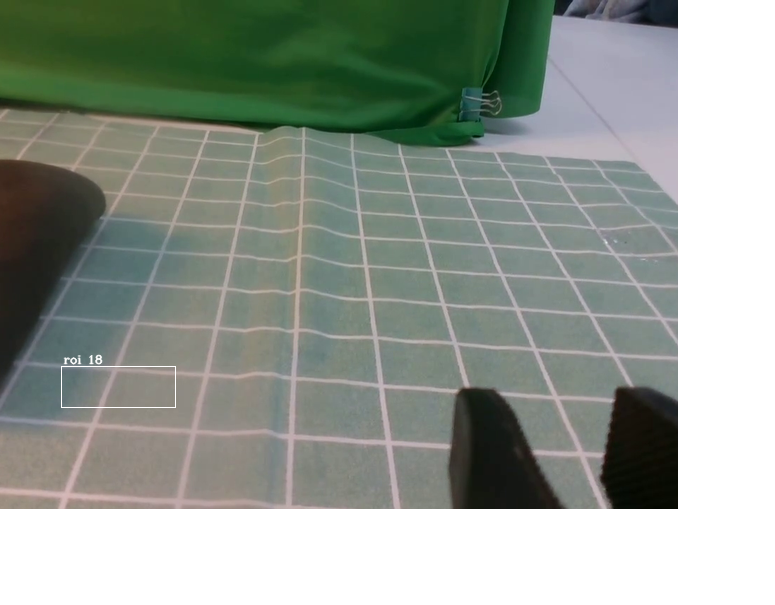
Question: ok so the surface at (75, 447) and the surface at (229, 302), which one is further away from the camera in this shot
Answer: The surface at (229, 302)

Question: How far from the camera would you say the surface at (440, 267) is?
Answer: 459 millimetres

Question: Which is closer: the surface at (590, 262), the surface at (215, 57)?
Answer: The surface at (590, 262)

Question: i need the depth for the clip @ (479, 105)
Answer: 653 millimetres

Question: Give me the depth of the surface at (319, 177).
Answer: 562 millimetres

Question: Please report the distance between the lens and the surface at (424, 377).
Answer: 362 millimetres

